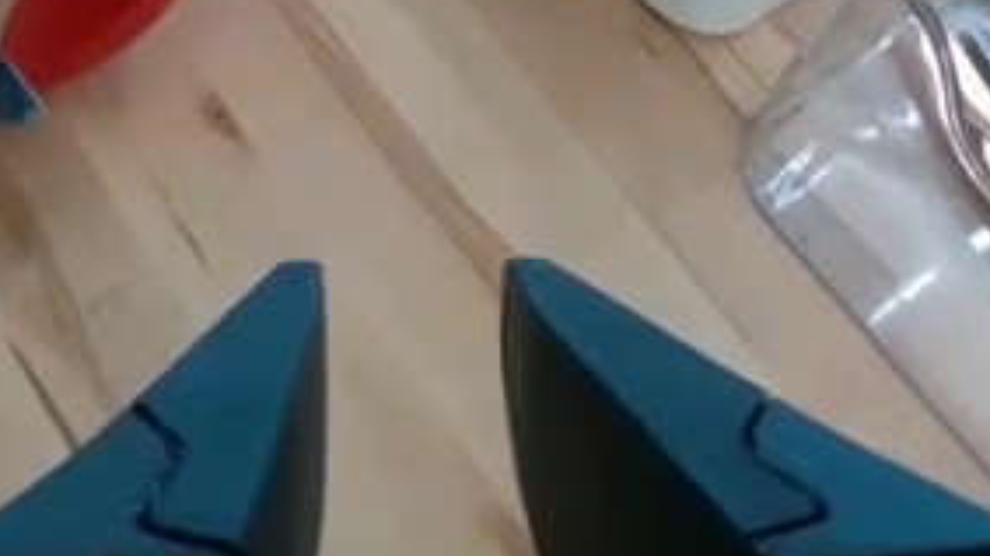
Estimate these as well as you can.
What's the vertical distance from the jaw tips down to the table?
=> The tips are 7.6 inches up.
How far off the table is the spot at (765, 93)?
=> Its height is 0.0 inches.
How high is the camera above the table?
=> The camera is at 11.6 inches.
